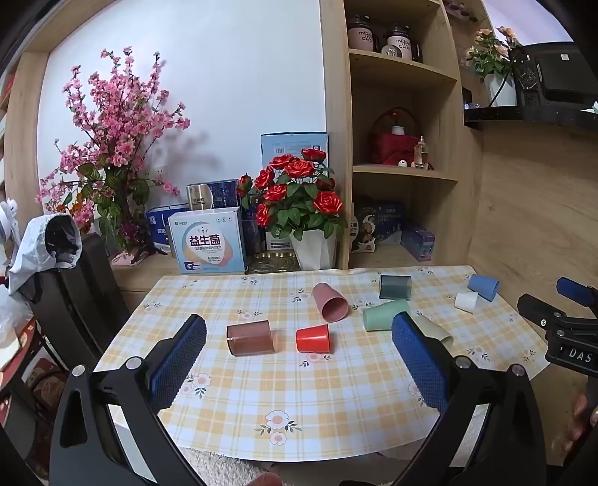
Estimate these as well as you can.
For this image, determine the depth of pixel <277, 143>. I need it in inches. 34.0 inches
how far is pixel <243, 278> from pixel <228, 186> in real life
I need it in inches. 14.1 inches
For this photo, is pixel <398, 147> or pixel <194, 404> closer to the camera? pixel <194, 404>
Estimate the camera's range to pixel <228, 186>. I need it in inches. 33.1 inches
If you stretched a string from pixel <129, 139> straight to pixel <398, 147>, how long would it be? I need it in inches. 41.3 inches
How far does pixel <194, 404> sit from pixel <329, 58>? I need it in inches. 43.9 inches
